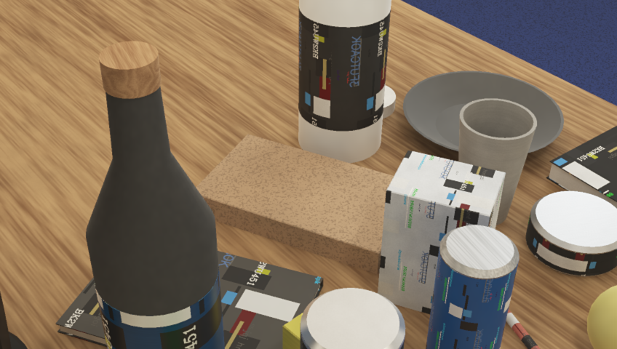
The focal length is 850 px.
How far is the box at (x=300, y=200) from where the picture was taken (centimetres)? Format: JSON
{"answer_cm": 78.3}
What distance is the bottle at (x=150, y=222) from the camera at (centimetres)? Format: JSON
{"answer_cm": 46.8}
Tell me the distance from the viewpoint to the can at (x=573, y=233). Use centimetres. Format: JSON
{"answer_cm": 73.5}
how far away is the cup at (x=497, y=149) from the camera in this shot
Use centimetres. Format: JSON
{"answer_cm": 73.2}
Range to the spot at pixel (x=1, y=185) (centimetres)? Format: JSON
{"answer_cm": 84.0}
Report the point-to-point distance between the can at (x=573, y=233) and the spot at pixel (x=214, y=98). Use centimetres. Format: JSON
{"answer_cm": 43.5}
distance camera the spot at pixel (x=562, y=200)
Use centimetres. Format: JSON
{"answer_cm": 77.2}
Which one's nearer, the spot at pixel (x=373, y=152) or the spot at pixel (x=58, y=59)? Format: JSON
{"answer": "spot at pixel (x=373, y=152)"}
